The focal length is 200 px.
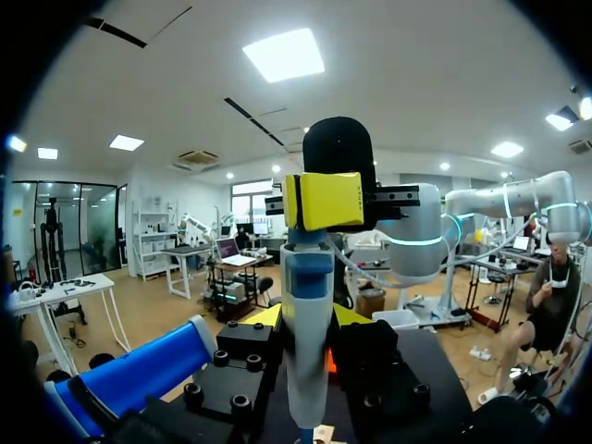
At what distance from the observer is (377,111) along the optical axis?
6.990 ft

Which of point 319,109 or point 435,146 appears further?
point 435,146

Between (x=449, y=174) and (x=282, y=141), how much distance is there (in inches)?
180.79

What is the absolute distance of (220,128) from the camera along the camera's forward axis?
2.461m

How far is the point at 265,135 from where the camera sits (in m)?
2.943

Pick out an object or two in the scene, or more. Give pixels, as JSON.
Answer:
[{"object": "pipette", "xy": [307, 278]}]

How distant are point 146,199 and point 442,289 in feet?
20.598

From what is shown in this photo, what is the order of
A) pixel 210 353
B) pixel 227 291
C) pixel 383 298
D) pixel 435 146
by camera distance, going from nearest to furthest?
pixel 210 353 < pixel 383 298 < pixel 227 291 < pixel 435 146

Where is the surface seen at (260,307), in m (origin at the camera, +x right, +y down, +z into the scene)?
(-0.617, 1.036, 2.484)

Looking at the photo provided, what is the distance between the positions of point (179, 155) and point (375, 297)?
4260 millimetres

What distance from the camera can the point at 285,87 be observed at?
66.93 inches

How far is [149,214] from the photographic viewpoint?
10.739ft

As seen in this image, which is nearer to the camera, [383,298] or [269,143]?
[383,298]

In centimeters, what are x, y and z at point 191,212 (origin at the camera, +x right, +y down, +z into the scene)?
(-314.5, -52.6, 471.4)

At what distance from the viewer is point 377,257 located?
2.082 metres

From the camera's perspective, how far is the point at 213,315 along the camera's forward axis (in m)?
2.137

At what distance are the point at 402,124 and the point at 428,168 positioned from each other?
241.2cm

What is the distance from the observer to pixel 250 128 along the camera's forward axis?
8.591 ft
